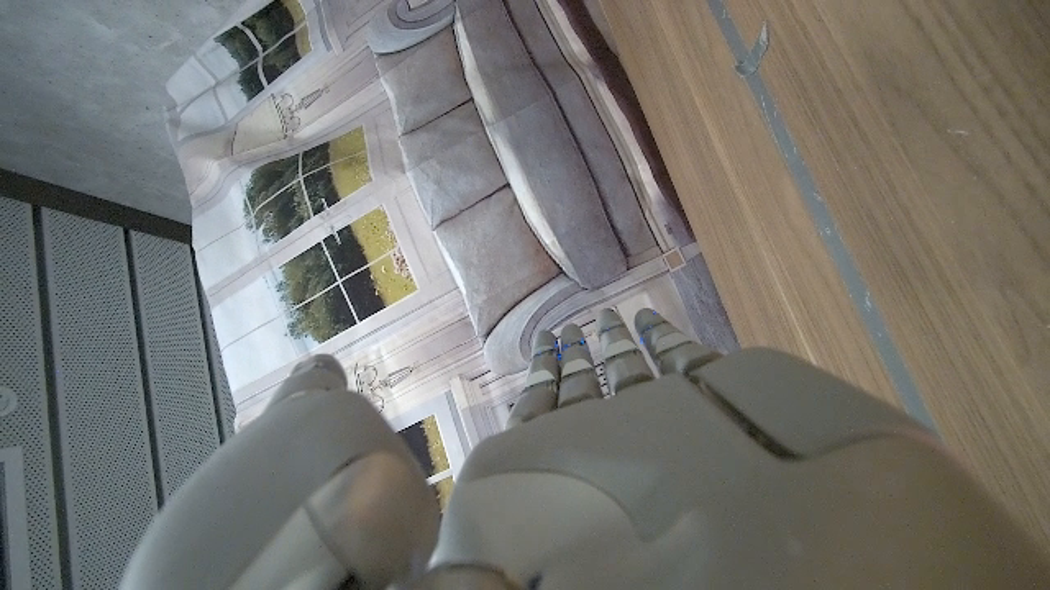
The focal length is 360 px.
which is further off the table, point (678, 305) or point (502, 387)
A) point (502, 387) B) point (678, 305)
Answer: A)
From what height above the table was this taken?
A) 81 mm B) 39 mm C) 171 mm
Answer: C)
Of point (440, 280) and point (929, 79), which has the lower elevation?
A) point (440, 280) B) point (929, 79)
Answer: B)
